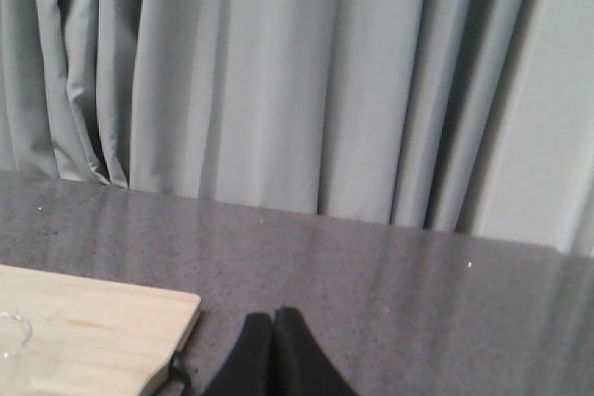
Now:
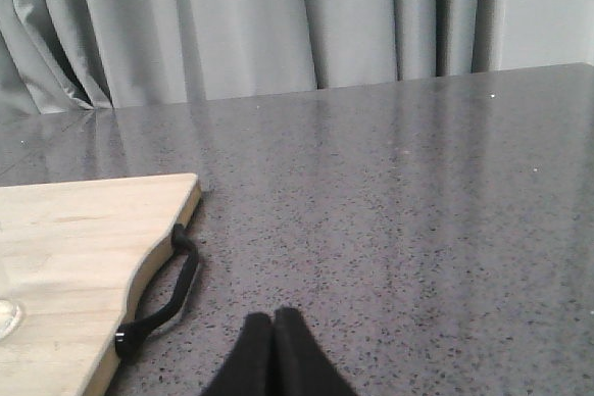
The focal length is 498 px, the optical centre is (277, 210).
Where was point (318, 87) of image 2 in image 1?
[318, 212]
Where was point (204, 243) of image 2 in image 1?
[196, 372]
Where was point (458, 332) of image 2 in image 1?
out of view
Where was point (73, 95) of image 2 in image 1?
[96, 170]
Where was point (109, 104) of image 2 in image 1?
[126, 185]
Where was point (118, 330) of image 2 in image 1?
out of view
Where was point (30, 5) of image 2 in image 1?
[81, 88]
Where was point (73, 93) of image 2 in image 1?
[96, 168]
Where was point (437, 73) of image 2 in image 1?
[425, 225]
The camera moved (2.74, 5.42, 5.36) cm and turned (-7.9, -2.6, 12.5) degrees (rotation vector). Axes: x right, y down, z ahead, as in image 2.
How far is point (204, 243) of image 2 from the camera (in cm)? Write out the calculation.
In image 1: (196, 372)
Lens distortion: small
With the camera's turn undone = (196, 372) rotated by (7.9, 2.6, -12.5) degrees = (249, 309)
Parallax in y = 309 - 243 = 66 px
Pixels from centre = 309 - 210 = 99 px
Depth = (focal length · move down - pixels from centre · move ahead) / parallax = (498 · 5.42 - 99 · 5.36) / 66 = (2699.16 - 530.64) / 66 = 2168.52 / 66 = 32.9 cm
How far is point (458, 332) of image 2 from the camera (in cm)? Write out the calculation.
In image 1: out of view, so can't triangulate
Depth by eye ≈ 23.2 cm
